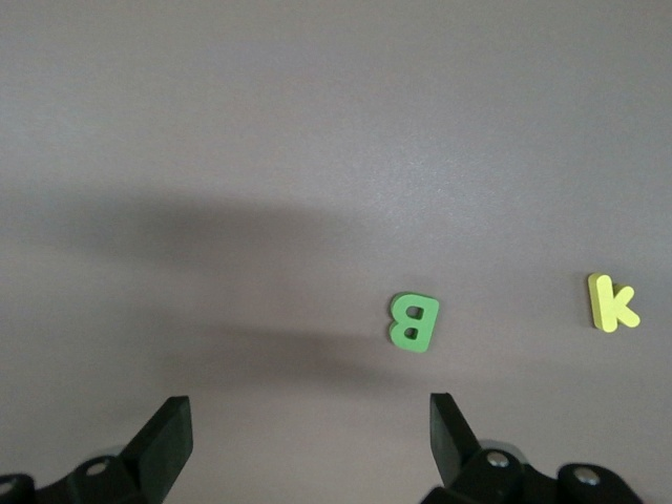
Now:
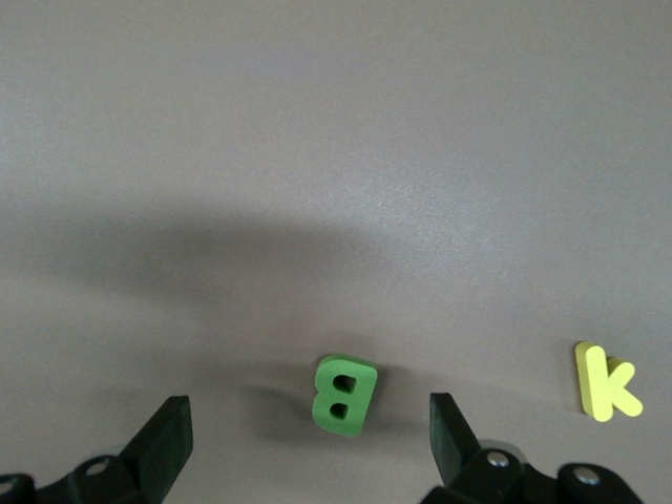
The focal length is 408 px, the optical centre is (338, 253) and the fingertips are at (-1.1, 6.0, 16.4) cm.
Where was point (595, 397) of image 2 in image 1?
[604, 314]
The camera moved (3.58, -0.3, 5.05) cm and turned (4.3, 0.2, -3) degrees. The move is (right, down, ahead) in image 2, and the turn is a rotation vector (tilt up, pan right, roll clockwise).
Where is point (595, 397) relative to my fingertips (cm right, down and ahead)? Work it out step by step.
Match in image 1: (604, 314)
Lens distortion: small
Corrected for the turn = (604, 314) rotated by (-4.3, -0.2, 3) degrees = (602, 360)
Parallax in y = 360 - 397 = -37 px
Pixels from centre = 360 - 253 = 107 px
Depth = (focal length * move down - pixels from centre * move ahead) / parallax = (408 * (-0.3) - 107 * 5.05) / (-37) = (-122.4 - 540.35) / (-37) = -662.75 / (-37) = 17.9 cm
Right of the camera ≈ 11.5 cm
Down from the camera ≈ 6.4 cm
From the fingertips = (right, down, depth) - fingertips = (11.5, 6.4, 17.9) - (-1.1, 6.0, 16.4) = (12.6, 0.4, 1.5) cm
Between the fingers? no
